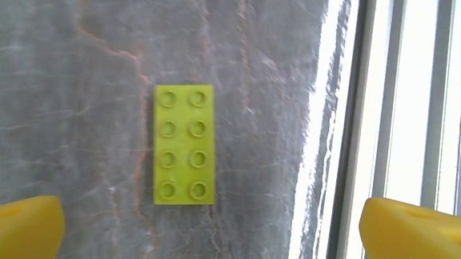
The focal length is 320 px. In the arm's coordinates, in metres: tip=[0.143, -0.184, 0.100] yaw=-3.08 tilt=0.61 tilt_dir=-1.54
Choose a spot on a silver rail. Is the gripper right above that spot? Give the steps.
Silver rail: pixel (410, 79)
Spot straight below the gripper: (210, 182)
Error right in the picture ≈ 0.119 m
Error up in the picture ≈ 0.056 m
Picture right, in the arm's axes = (cos(yaw), sin(yaw)) = (cos(-3.08), sin(-3.08)) = (-0.998, -0.062)
Picture up, in the arm's axes = (-sin(yaw), cos(yaw)) = (0.062, -0.998)
Move = error right × picture right + error up × picture up = 0.119 × (-0.998, -0.062) + 0.056 × (0.062, -0.998) = (-0.115, -0.063) m
Goal = tip + move = (0.143, -0.184) + (-0.115, -0.063) = (0.028, -0.247) m
Distance to move = √((-0.115)² + (-0.063)²) = 0.131 m
Lined up (within 0.02 m)? 0.131 ≥ 0.02, so no
